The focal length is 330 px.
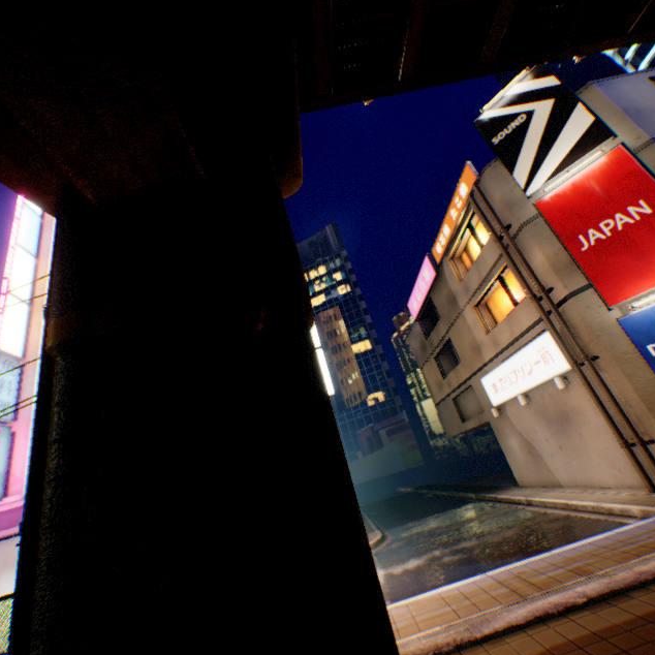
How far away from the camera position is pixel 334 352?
4547 centimetres

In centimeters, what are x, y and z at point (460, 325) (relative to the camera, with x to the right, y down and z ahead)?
(733, -8, 1819)

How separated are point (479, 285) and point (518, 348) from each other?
3.32 m

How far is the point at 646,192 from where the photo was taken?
947 centimetres

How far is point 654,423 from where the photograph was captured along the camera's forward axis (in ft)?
29.0

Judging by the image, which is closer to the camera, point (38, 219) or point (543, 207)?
point (543, 207)

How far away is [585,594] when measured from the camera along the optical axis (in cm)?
450

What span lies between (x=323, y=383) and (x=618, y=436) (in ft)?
35.1

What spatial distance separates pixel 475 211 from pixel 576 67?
39284 mm

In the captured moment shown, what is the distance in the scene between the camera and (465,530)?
11788mm

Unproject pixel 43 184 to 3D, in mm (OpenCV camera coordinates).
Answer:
(-4232, -2137, 4948)

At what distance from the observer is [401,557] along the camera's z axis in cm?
1081

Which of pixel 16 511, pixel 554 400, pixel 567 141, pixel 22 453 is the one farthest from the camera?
pixel 22 453

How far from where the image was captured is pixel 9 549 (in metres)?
15.5

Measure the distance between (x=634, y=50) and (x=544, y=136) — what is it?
1352 inches

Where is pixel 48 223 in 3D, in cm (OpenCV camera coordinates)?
(-1875, -697, 2225)

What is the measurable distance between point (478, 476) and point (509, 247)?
2088 cm

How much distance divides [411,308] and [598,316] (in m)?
14.6

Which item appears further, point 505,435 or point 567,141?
point 505,435

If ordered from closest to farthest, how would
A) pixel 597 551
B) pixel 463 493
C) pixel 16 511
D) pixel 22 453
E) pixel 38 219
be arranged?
pixel 597 551, pixel 16 511, pixel 22 453, pixel 463 493, pixel 38 219

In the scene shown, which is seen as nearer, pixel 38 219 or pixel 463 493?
pixel 463 493

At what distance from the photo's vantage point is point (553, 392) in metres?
12.4

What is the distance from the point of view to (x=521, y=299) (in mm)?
13653
